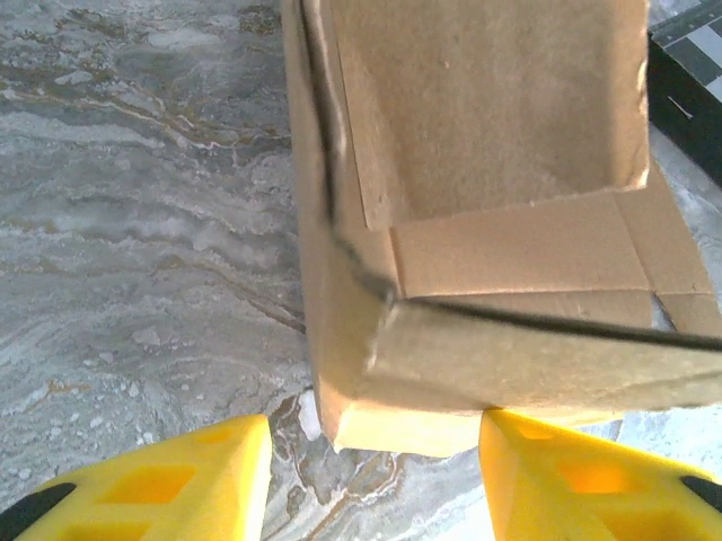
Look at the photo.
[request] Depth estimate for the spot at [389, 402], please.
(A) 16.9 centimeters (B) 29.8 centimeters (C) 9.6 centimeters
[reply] (C) 9.6 centimeters
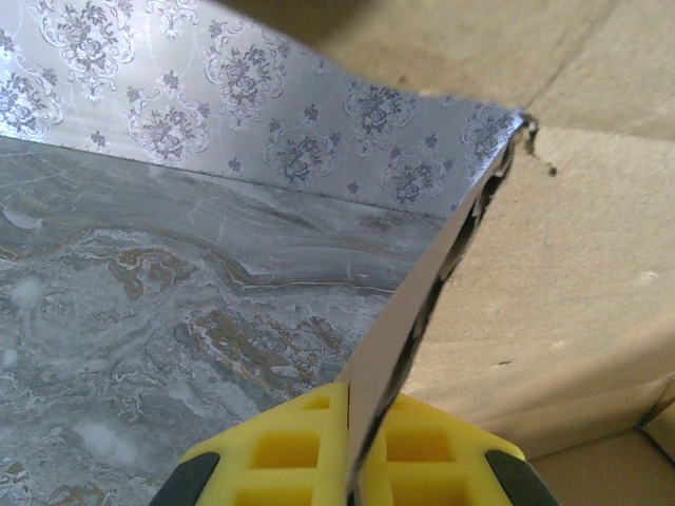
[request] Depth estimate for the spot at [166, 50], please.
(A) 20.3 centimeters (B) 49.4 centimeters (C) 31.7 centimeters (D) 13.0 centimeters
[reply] (C) 31.7 centimeters
